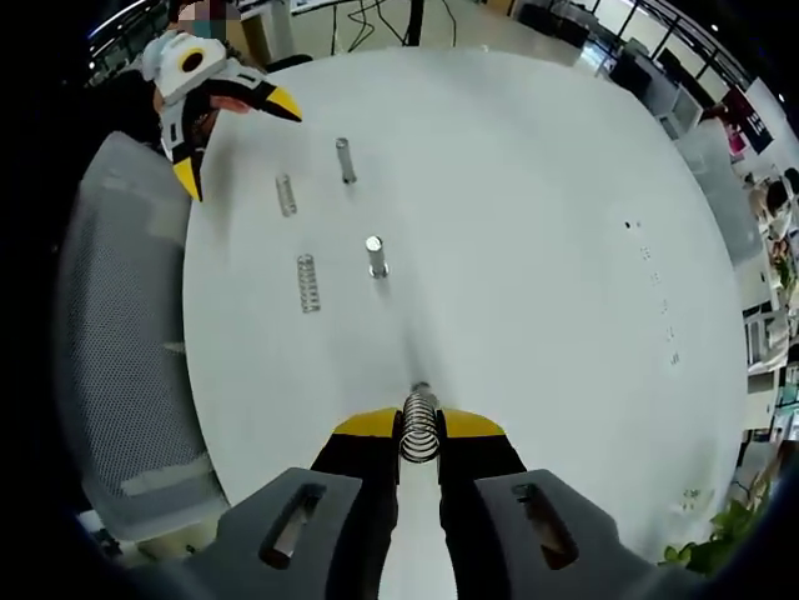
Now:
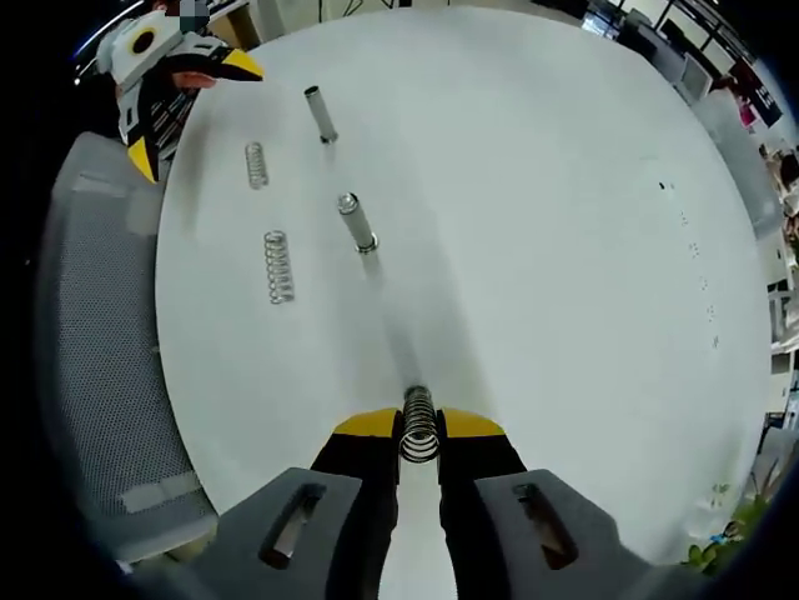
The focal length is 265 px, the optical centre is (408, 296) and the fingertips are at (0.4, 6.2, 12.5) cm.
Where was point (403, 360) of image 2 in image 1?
[407, 368]
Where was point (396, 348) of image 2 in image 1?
[401, 357]
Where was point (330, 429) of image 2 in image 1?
[331, 429]
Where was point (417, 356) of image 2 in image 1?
[418, 366]
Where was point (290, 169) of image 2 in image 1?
[316, 202]
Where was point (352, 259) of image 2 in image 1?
[367, 282]
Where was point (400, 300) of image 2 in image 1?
[406, 318]
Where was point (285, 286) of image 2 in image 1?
[313, 299]
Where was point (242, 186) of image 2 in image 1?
[274, 213]
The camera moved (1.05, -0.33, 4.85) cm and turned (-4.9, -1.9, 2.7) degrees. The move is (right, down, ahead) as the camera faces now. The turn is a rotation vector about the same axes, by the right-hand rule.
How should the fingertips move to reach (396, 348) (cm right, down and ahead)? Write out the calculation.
Same point in image 1: (401, 357)
Lens distortion: small
Corrected for the turn = (401, 357) rotated by (4.9, 1.9, -2.7) degrees = (412, 334)
Disparity in x = 412 - 396 = 16 px
Pixels from centre = 412 - 408 = 4 px
Depth = (focal length · move right - pixels from centre · move ahead) / disparity = (265 · 1.05 - 4 · 4.85) / 16 = (278.25 - 19.4) / 16 = 258.85 / 16 = 16.2 cm
Right of the camera = (x - centre x) · depth / focal length = (396 - 408) · 16.2 / 265 = -0.7 cm
Down from the camera = (y - centre y) · depth / focal length = (348 - 296) · 16.2 / 265 = 3.2 cm
Offset = (right, down, depth) - fingertips = (-0.7, 3.2, 16.2) - (0.4, 6.2, 12.5) = (-1.1, -3.0, 3.7) cm
Is that point where the fingertips would close? no
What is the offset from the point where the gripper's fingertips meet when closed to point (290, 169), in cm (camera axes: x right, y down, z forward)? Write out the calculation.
Same point in image 1: (316, 202)
Lens distortion: too large to triangulate
Estimated depth ≈ 19.1 cm
Right of the camera ≈ -10.1 cm
Down from the camera ≈ -10.8 cm
Offset = (right, down, depth) - fingertips = (-10.1, -10.8, 19.1) - (0.4, 6.2, 12.5) = (-10.5, -17.0, 6.6) cm
Is that point where the fingertips would close? no
